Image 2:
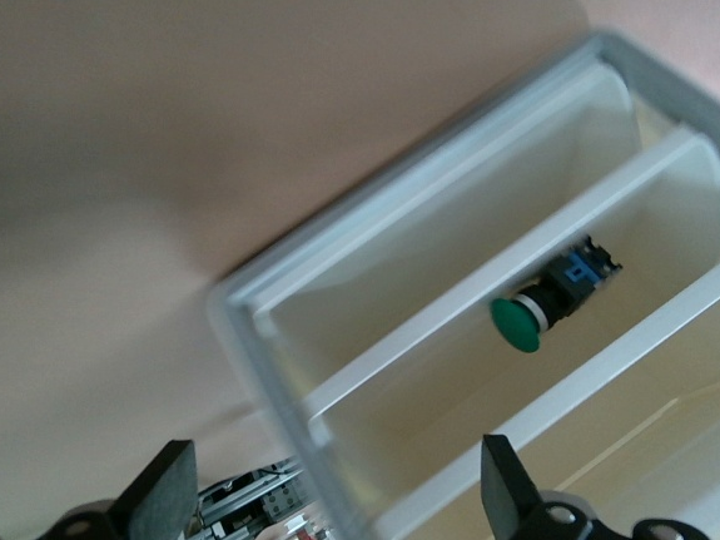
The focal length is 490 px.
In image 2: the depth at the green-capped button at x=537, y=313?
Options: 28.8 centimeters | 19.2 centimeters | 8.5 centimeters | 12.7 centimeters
28.8 centimeters
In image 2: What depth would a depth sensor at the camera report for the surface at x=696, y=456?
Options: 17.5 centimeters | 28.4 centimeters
28.4 centimeters
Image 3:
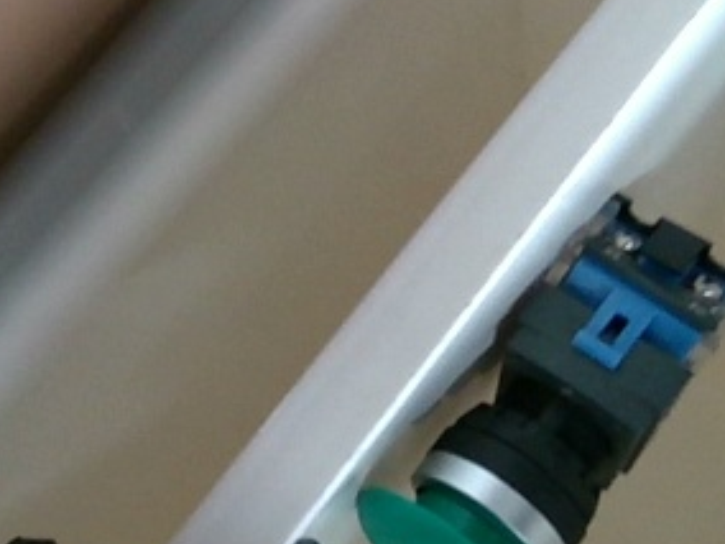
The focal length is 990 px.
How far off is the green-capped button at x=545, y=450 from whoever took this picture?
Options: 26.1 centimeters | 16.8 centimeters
16.8 centimeters
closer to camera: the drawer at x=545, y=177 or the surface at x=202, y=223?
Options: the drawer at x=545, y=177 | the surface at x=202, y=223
the drawer at x=545, y=177
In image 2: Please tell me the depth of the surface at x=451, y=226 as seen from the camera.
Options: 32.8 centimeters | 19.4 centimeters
32.8 centimeters
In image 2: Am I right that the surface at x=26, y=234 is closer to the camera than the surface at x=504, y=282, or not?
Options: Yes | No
Yes
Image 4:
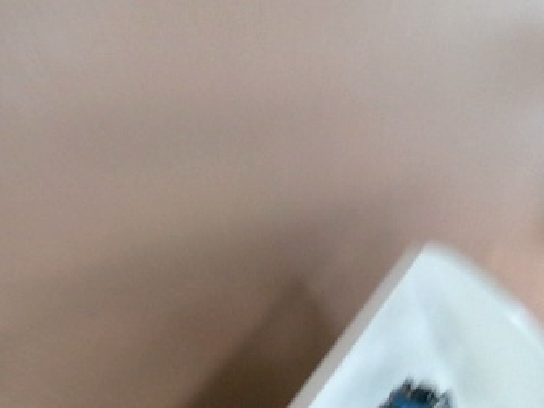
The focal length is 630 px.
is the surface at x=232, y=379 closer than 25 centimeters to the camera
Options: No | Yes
No
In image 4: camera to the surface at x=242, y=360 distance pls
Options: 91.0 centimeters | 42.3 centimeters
42.3 centimeters
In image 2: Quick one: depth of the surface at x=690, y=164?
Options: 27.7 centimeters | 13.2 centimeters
27.7 centimeters
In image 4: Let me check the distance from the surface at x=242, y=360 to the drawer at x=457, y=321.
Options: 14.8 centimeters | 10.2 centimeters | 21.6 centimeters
14.8 centimeters
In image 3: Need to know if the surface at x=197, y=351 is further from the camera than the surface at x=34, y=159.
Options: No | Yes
Yes
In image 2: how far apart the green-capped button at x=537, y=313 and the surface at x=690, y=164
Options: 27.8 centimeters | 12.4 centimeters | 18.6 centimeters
12.4 centimeters
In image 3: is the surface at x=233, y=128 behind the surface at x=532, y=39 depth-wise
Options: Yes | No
No
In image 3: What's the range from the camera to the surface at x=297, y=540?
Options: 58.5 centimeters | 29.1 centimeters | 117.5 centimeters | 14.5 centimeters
14.5 centimeters
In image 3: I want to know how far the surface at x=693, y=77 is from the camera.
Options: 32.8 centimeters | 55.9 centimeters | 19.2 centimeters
19.2 centimeters
